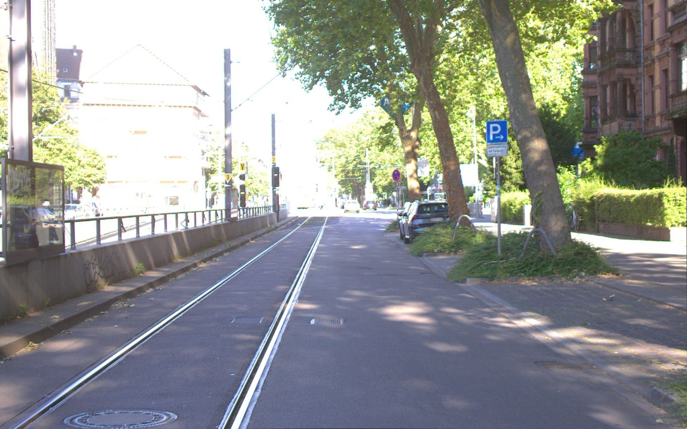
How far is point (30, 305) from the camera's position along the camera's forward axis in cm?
1446

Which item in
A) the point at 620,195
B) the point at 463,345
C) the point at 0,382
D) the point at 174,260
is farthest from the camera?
the point at 620,195

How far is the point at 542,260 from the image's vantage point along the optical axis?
72.6 ft

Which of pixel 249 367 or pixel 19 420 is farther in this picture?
pixel 249 367

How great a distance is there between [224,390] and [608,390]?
312 cm

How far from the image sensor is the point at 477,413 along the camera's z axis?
8.84 meters

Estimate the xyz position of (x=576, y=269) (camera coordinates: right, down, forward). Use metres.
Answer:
(4.21, 1.05, 21.88)

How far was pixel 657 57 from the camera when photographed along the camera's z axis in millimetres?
61519

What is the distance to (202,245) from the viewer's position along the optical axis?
31.9 meters

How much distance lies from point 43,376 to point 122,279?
10.1 metres

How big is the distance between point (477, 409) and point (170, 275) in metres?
14.0

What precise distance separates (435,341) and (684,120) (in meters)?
41.6

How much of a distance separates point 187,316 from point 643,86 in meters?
52.1

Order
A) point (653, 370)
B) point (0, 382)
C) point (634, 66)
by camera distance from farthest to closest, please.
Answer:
point (634, 66) > point (653, 370) > point (0, 382)

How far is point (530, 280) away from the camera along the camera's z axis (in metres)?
21.8

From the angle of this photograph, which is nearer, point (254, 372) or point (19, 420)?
point (19, 420)

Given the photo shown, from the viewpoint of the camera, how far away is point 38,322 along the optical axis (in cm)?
1373

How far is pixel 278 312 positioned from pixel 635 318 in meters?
4.64

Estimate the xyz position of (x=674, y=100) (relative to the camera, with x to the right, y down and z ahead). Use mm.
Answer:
(15984, -5199, 58819)

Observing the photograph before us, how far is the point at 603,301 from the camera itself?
688 inches

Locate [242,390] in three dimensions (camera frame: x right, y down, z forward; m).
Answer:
(-0.78, 1.43, 9.76)

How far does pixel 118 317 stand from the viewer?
15.8m

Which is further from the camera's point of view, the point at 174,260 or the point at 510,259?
the point at 174,260
